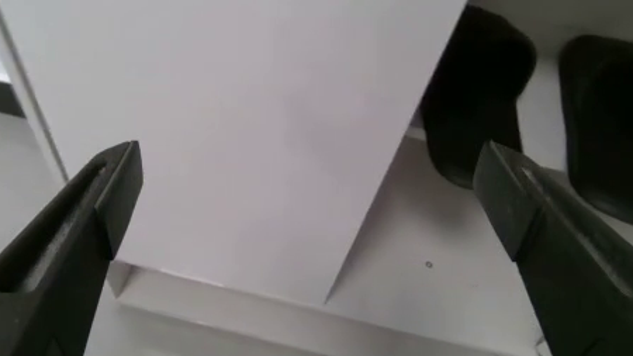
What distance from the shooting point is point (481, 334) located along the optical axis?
53.4cm

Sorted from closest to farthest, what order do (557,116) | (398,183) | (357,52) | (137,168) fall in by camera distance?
(137,168)
(357,52)
(557,116)
(398,183)

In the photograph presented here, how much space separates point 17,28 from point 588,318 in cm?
33.2

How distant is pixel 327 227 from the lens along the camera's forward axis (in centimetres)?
39.4

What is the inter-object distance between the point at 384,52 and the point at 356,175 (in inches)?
4.06

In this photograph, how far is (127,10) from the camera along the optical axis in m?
0.26

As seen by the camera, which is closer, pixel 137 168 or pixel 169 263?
pixel 137 168

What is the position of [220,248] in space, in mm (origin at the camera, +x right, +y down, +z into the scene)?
(-95, 69, 449)

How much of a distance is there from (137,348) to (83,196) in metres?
0.57

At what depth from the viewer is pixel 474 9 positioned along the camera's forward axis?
17.85 inches

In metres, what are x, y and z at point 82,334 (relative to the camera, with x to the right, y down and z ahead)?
(-0.048, 0.032, 0.092)

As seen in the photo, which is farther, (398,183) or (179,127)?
(398,183)

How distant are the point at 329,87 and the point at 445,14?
0.254ft

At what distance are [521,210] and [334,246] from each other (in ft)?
1.01

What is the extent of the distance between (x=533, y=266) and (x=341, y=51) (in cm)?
18.3

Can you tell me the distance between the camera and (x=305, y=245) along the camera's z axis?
0.42m

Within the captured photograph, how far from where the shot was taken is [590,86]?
0.41 metres

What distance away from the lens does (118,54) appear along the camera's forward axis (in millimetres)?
286

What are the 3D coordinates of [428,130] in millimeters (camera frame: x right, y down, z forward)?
(88, -38, 375)

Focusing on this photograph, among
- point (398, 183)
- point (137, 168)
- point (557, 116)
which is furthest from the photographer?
point (398, 183)

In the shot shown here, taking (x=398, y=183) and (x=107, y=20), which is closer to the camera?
(x=107, y=20)

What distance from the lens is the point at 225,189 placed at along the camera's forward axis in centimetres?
37.5

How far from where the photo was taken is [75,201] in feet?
0.33
